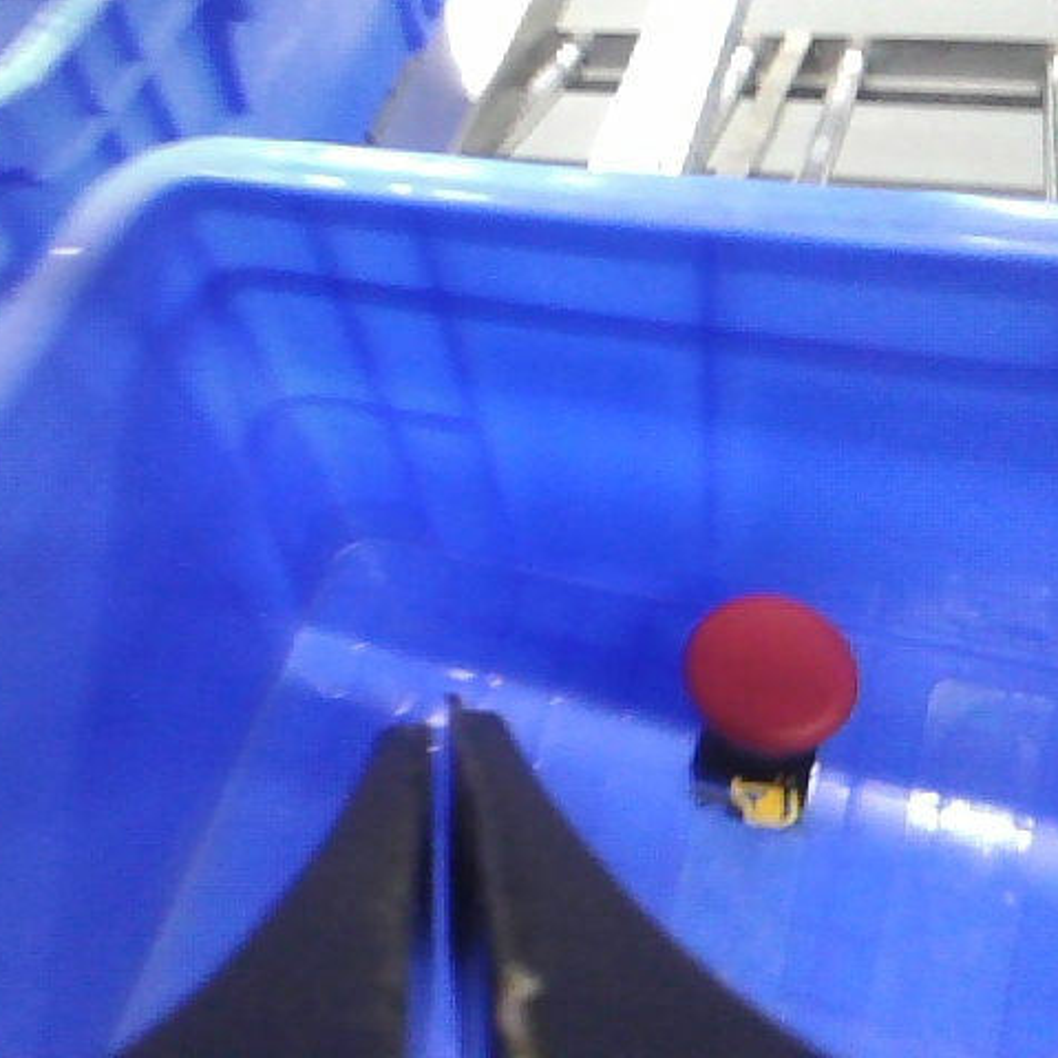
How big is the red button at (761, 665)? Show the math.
Actual size: about 3.8 cm
Edge pixels: (710, 614), (830, 734)
Size in the image = sqrt((830 - 710)^2 + (734 - 614)^2) = 170 px
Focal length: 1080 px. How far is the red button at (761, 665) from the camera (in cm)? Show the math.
Distance = focal length * actual size / size in the image = 1080 * 3.8 / 170 = 24.1 cm
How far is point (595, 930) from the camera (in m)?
0.075
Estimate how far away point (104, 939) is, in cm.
29.6
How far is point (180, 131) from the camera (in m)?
0.380
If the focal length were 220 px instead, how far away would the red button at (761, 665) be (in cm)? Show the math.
Distance = focal length * actual size / size in the image = 220 * 3.8 / 170 = 4.9 cm
